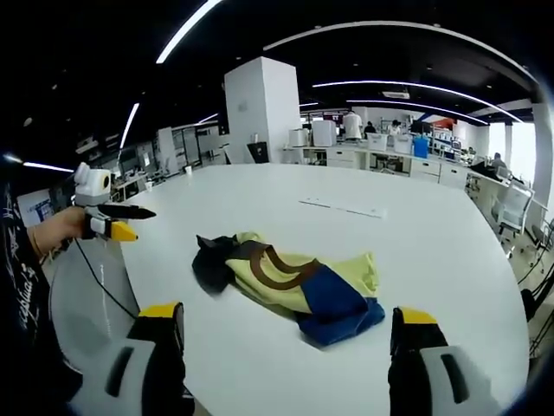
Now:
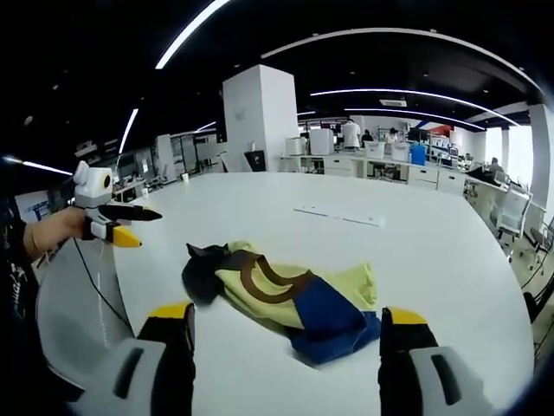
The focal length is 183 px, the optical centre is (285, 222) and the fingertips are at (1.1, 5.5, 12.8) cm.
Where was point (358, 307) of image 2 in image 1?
[361, 293]
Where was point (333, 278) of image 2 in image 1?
[338, 266]
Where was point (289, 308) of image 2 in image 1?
[297, 294]
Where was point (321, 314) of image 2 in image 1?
[327, 299]
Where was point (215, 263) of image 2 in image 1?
[224, 253]
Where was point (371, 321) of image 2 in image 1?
[373, 307]
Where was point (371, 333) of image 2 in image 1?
[373, 317]
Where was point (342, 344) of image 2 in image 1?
[346, 327]
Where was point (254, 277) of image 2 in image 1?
[263, 266]
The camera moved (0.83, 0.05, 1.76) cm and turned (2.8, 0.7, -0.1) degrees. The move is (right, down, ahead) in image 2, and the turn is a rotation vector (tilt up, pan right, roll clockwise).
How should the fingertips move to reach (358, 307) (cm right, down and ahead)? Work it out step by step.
Match in image 1: (361, 293)
Lens distortion: too large to triangulate
Estimated depth ~ 22.3 cm
Right of the camera ~ 10.3 cm
Down from the camera ~ 12.0 cm
Offset = (right, down, depth) - fingertips = (10.3, 12.0, 22.3) - (1.1, 5.5, 12.8) = (9.2, 6.5, 9.5) cm
Would the fingertips close on that exact spot? no
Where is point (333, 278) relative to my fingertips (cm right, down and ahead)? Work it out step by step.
Match in image 1: (338, 266)
Lens distortion: small
Without the rotation = (338, 266) rotated by (-2.8, -0.7, 0.1) degrees = (336, 276)
Shift in x = 336 - 333 = 3 px, too small to triangulate
Estimated depth ~ 27.4 cm
Right of the camera ~ 7.7 cm
Down from the camera ~ 8.9 cm
Offset = (right, down, depth) - fingertips = (7.7, 8.9, 27.4) - (1.1, 5.5, 12.8) = (6.6, 3.4, 14.6) cm
Would the fingertips close on that exact spot? no
